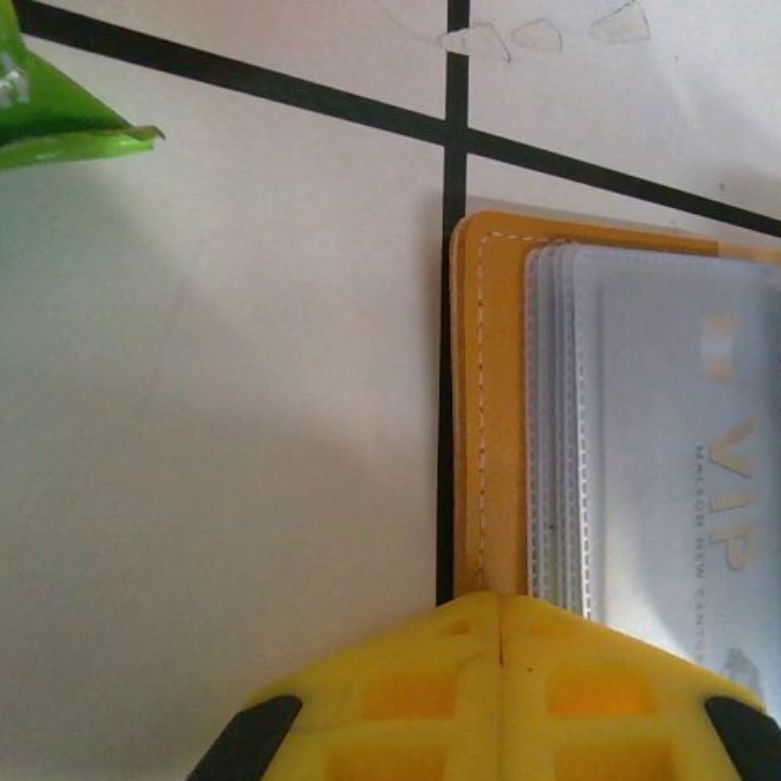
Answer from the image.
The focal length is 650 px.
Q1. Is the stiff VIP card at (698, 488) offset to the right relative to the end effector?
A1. yes

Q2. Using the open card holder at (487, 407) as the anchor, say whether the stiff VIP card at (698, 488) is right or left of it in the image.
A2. right

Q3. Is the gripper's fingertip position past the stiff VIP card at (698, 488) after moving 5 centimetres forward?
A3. yes

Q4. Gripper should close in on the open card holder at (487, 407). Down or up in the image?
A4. up

